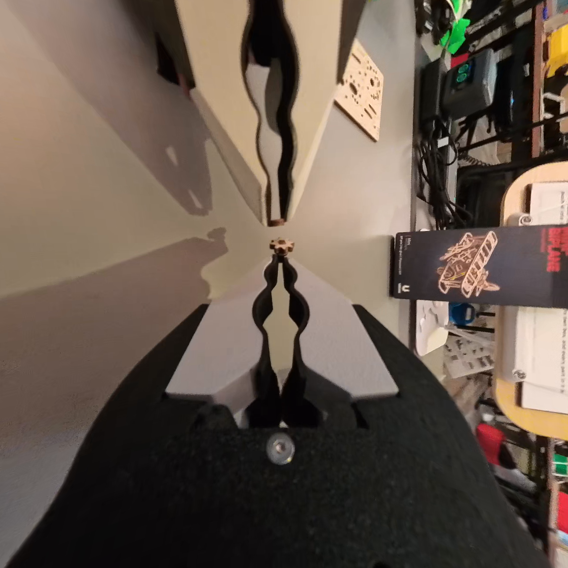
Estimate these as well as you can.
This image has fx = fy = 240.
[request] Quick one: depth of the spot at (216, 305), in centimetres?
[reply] 9.5cm
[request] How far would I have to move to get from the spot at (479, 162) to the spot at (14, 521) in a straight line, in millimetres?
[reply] 2655mm
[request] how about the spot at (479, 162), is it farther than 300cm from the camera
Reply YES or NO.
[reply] NO
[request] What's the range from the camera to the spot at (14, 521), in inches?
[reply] 4.4in
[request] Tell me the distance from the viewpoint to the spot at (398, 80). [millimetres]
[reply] 354mm
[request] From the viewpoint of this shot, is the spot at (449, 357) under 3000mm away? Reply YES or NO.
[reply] YES
